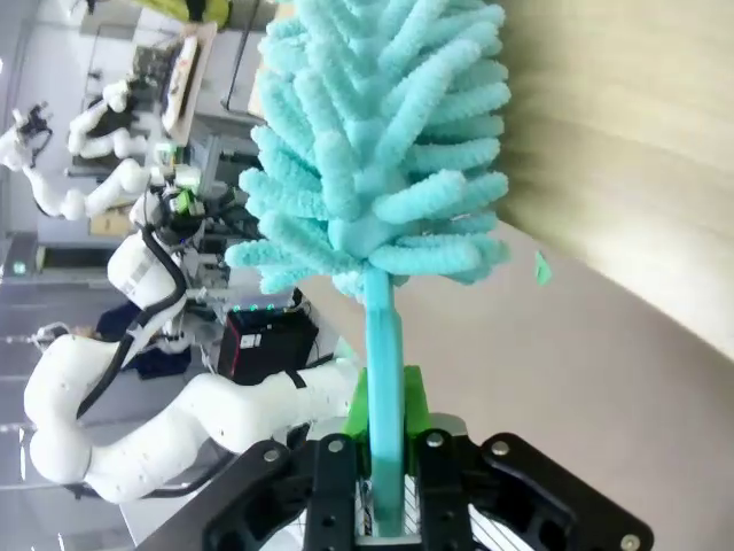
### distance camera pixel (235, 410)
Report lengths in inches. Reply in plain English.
Somewhere near 25.8 in.

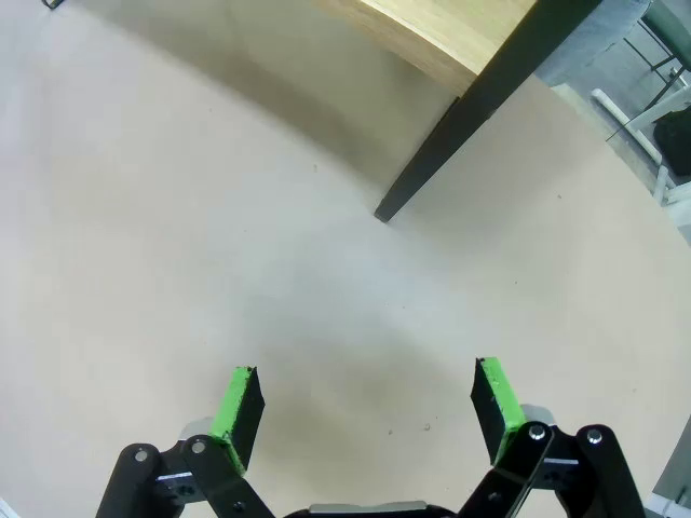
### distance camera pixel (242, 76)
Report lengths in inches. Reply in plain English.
Somewhere near 10.3 in.

